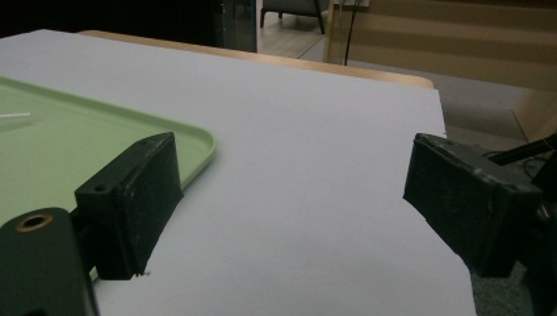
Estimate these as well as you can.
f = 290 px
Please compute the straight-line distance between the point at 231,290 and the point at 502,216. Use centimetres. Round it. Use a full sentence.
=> The point at 231,290 and the point at 502,216 are 14 centimetres apart.
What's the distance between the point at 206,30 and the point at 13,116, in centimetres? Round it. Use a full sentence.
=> The point at 13,116 lies at a distance from the point at 206,30 of about 147 centimetres.
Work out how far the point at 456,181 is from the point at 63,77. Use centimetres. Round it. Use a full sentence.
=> From the point at 456,181 to the point at 63,77 it is 53 centimetres.
